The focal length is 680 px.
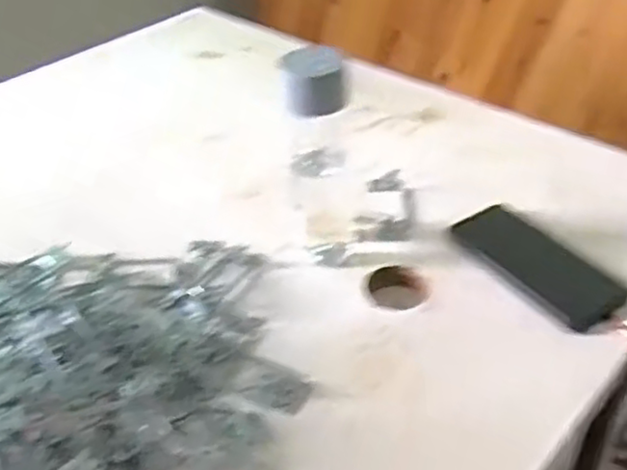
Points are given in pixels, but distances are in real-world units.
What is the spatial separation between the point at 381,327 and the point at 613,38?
1.032m

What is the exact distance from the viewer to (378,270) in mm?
632

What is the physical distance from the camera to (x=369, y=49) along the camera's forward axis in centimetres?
154.8

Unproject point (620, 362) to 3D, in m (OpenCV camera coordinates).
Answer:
(0.240, 0.100, 0.524)

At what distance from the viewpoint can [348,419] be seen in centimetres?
50.7

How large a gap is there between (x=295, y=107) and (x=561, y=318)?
0.281m

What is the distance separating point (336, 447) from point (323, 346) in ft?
0.310

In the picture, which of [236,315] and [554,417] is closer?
[554,417]

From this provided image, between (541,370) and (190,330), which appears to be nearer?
(541,370)

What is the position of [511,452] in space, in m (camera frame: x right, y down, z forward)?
(0.139, 0.152, 0.472)

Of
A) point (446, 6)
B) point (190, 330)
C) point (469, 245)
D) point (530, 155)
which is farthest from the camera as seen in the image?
point (446, 6)

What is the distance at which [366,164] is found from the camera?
0.777m

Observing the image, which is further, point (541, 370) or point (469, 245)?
point (469, 245)

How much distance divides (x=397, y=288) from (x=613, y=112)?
98.1 cm

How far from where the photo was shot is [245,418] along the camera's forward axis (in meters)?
0.510

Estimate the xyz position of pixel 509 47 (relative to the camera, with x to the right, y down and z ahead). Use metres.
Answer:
(0.415, -0.397, 1.432)

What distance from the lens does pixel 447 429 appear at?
48.8 cm

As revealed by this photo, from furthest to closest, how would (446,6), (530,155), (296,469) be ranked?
(446,6) > (530,155) > (296,469)

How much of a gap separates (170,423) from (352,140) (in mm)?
415

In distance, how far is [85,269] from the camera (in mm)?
656

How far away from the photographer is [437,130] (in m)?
0.820

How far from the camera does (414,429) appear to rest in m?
0.493

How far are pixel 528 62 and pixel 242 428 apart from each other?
3.833 feet
